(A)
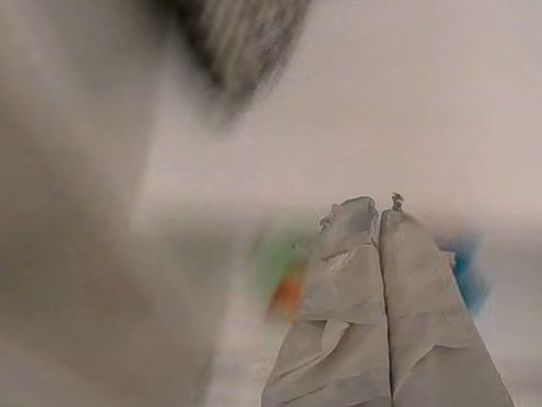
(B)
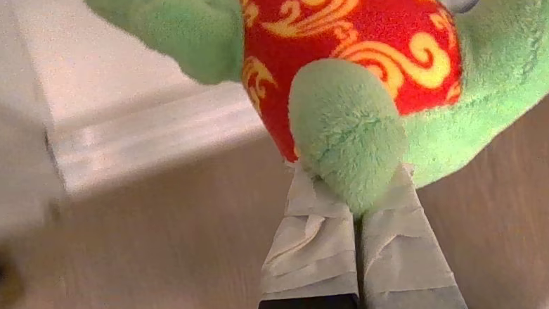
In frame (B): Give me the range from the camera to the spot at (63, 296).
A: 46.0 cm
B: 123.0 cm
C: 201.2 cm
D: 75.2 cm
D
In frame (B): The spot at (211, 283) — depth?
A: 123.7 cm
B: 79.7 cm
B
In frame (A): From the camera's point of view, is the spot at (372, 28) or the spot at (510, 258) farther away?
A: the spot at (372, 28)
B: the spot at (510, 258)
B
